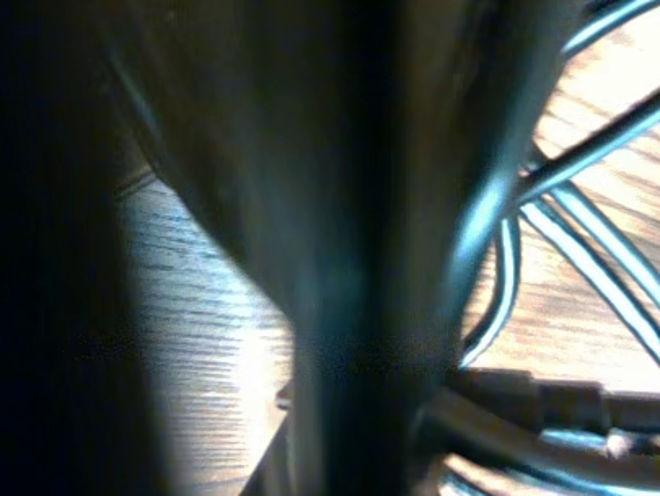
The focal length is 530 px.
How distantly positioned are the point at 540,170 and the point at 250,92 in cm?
6.4

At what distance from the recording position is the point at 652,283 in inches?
5.80

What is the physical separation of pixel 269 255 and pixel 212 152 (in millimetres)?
23

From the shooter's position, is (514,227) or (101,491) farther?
(101,491)

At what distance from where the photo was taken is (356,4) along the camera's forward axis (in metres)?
0.081

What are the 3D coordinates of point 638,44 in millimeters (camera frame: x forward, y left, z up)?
(95, -57, 38)

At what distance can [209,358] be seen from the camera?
12.7cm

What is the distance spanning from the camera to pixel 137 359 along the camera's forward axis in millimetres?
121

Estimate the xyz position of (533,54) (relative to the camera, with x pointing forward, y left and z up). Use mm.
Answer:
(92, -36, 34)

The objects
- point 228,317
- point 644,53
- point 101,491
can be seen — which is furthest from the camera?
point 101,491

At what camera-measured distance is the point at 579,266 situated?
0.136 meters

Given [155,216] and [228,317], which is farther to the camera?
[228,317]

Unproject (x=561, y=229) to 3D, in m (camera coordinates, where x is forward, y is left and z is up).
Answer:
(0.125, -0.056, 0.004)

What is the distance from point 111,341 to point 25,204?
0.038m

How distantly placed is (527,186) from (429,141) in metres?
0.032

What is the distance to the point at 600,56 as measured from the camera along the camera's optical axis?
95mm

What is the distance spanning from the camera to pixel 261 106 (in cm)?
8.7

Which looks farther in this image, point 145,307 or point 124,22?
point 145,307

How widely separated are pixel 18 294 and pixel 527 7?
105 millimetres

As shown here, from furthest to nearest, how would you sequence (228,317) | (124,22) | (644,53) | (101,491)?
(101,491) > (228,317) > (644,53) > (124,22)

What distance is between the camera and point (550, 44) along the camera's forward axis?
91 mm

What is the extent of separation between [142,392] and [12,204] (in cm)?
5.8

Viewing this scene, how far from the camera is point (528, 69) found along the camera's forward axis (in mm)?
93
